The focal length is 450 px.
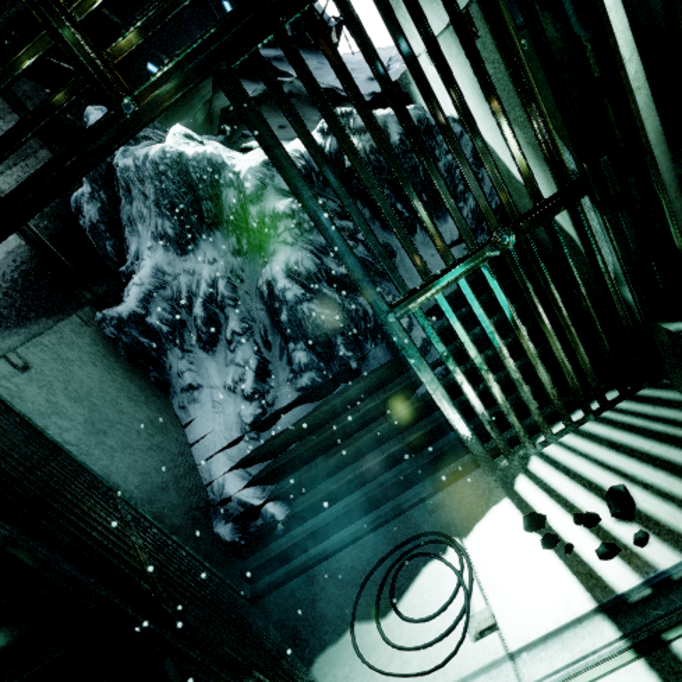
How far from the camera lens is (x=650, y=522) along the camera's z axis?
88.0 inches

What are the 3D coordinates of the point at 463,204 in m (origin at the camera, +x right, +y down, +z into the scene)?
(1.06, -1.16, 3.84)

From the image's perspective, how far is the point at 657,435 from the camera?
2.61m

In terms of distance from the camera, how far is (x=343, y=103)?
5821 mm

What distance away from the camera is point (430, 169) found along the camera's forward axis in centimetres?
237

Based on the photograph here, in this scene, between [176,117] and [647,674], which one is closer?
[647,674]

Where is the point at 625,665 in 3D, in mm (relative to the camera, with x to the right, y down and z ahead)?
(1265, 1446, 1819)

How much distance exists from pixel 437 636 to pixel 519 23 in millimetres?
3292

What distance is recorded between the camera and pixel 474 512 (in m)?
3.00

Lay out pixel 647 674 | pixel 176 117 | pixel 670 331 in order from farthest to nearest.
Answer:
pixel 176 117 > pixel 670 331 > pixel 647 674

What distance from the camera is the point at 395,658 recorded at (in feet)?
8.19

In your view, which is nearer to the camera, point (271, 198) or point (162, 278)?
point (271, 198)

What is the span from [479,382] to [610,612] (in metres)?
1.84

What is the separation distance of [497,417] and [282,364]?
75.5 inches

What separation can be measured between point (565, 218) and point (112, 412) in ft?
12.1

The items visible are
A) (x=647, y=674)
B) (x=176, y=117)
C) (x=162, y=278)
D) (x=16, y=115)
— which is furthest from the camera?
(x=176, y=117)

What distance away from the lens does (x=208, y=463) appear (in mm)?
4154

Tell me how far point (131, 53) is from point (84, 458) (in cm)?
247

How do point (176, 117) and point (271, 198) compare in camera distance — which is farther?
point (176, 117)

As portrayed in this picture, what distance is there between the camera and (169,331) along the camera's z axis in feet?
14.1

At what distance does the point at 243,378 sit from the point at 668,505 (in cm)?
328

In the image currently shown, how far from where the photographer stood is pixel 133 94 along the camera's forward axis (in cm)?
218

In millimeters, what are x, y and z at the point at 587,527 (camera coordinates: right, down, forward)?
(1420, 1076, 2415)
